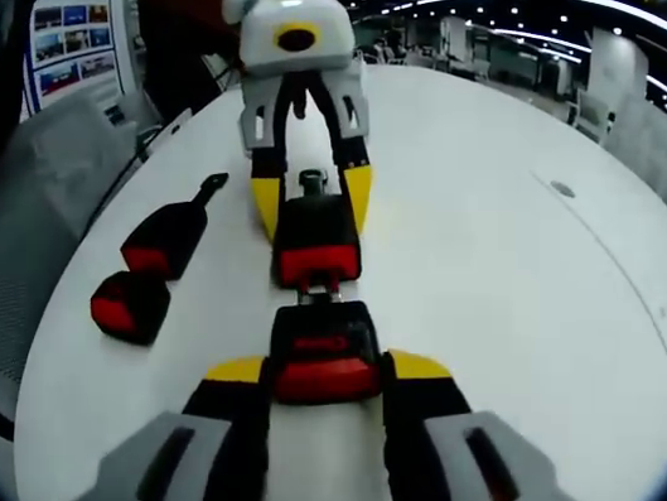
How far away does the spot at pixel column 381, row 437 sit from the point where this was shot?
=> Roughly 3.9 inches
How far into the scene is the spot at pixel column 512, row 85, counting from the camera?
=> Roughly 145.5 inches
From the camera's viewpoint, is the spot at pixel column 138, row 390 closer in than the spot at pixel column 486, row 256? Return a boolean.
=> True
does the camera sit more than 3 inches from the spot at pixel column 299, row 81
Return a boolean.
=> True
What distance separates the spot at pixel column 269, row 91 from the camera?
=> Roughly 6.6 inches
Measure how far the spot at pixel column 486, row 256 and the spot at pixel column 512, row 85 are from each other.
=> Roughly 235.3 inches
